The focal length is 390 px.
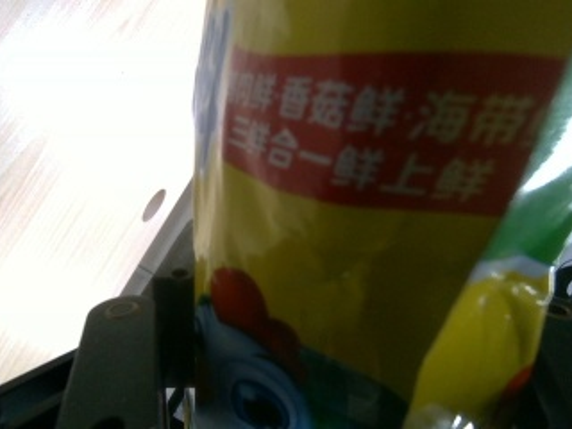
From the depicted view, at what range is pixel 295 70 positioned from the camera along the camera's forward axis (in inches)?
2.08

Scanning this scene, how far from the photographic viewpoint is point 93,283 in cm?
45.7

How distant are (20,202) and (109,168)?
100 millimetres

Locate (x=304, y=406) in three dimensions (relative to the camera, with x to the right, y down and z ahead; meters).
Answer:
(0.003, 0.032, 0.064)

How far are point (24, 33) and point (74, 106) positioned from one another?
0.07 m

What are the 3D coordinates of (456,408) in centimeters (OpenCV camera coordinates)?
(2.7, 3.1, 6.2)

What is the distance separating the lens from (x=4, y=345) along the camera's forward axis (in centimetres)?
33.5

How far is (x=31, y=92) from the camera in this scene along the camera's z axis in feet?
0.70

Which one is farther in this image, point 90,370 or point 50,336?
point 50,336

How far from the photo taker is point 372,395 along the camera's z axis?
60 mm

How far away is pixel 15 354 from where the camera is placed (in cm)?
36.2

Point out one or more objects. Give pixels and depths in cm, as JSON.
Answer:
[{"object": "bag", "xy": [374, 206], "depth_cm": 5.4}]

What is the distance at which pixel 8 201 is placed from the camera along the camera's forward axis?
0.24 meters

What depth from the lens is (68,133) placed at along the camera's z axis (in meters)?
0.27

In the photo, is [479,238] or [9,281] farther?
[9,281]

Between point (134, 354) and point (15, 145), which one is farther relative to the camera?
point (15, 145)

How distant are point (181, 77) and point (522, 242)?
1.276 feet
